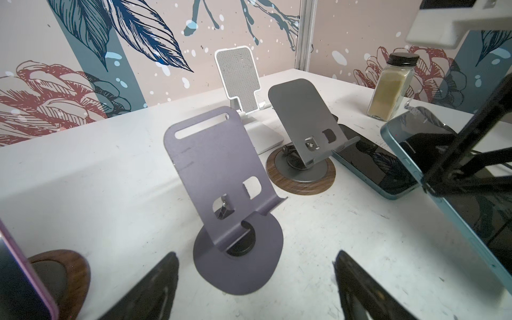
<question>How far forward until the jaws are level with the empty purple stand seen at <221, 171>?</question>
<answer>0.048 m</answer>
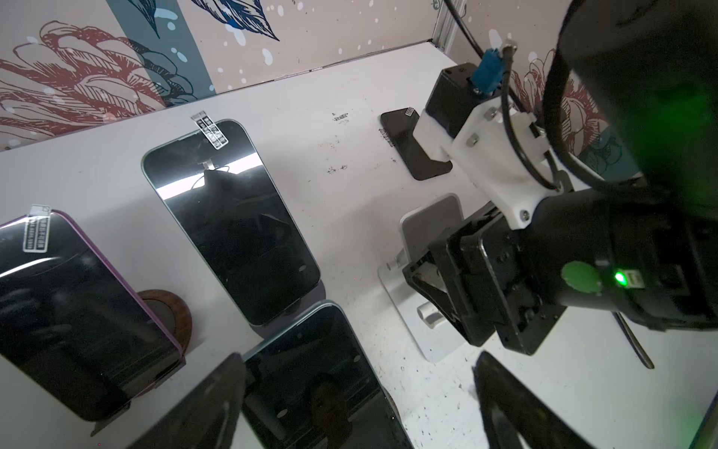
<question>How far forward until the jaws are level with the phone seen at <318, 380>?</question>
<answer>0.031 m</answer>
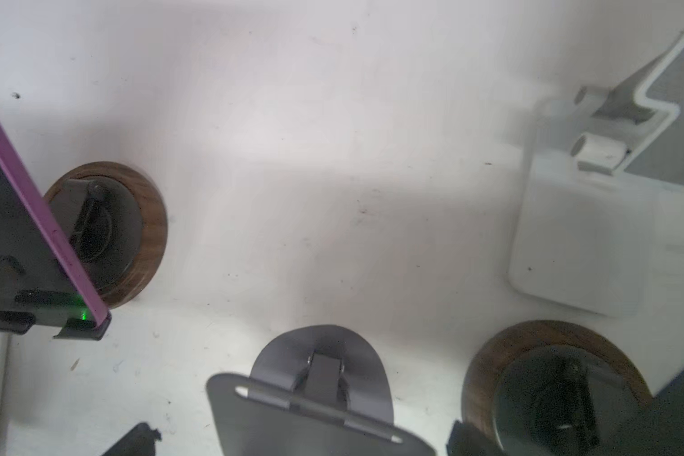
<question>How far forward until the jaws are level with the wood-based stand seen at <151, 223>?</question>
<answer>0.121 m</answer>
